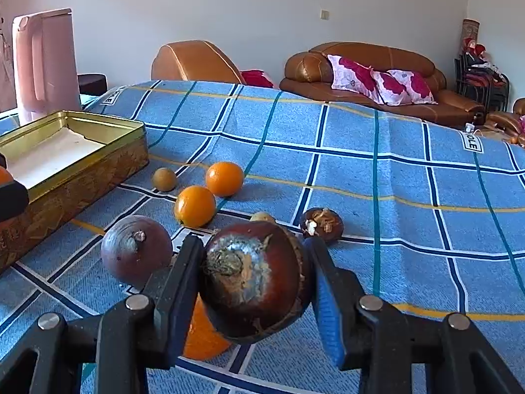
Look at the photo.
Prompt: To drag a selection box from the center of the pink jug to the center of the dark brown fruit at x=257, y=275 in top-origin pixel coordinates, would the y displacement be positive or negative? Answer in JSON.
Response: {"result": "positive"}

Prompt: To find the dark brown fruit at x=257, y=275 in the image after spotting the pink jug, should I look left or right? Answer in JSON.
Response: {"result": "right"}

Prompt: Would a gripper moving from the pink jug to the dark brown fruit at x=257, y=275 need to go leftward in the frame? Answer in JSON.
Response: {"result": "no"}

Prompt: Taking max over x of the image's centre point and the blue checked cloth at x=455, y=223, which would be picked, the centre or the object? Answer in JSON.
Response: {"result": "the object"}

